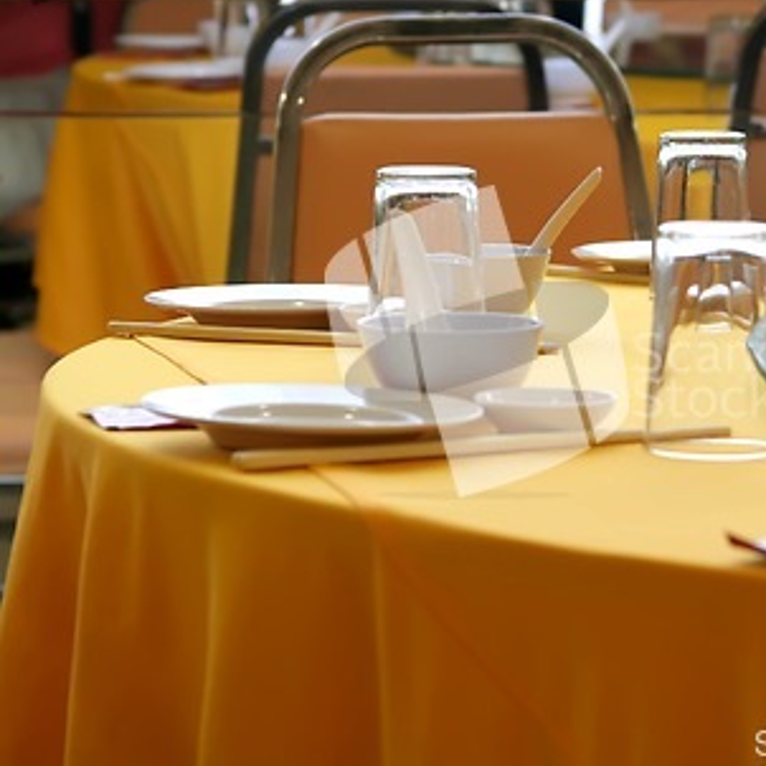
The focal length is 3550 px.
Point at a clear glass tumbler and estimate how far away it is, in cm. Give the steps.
Position in the image: (716, 343)
Opposite edges: (714, 221), (716, 460)
Apparent size = sqrt((716 - 714)^2 + (460 - 221)^2) = 239 px
True size ≈ 12.8 cm
Distance = focal length * true size / apparent size = 3550 * 12.8 / 239 = 190.1 cm
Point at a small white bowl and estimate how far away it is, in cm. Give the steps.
Position in the image: (450, 351)
Opposite edges: (366, 351), (536, 348)
Apparent size = sqrt((536 - 366)^2 + (351 - 348)^2) = 170 px
True size ≈ 9.4 cm
Distance = focal length * true size / apparent size = 3550 * 9.4 / 170 = 196.3 cm
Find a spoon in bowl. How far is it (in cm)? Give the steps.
Position in the image: (566, 211)
Opposite edges: (533, 249), (602, 168)
Apparent size = sqrt((602 - 533)^2 + (249 - 168)^2) = 106 px
True size ≈ 7.0 cm
Distance = focal length * true size / apparent size = 3550 * 7.0 / 106 = 234.4 cm
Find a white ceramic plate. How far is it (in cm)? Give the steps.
Position in the image: (303, 414)
Opposite edges: (143, 404), (480, 417)
Apparent size = sqrt((480 - 143)^2 + (417 - 404)^2) = 337 px
True size ≈ 17.9 cm
Distance = focal length * true size / apparent size = 3550 * 17.9 / 337 = 188.6 cm
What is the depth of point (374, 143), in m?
2.912
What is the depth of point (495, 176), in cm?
295.5
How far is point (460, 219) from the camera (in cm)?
218.6
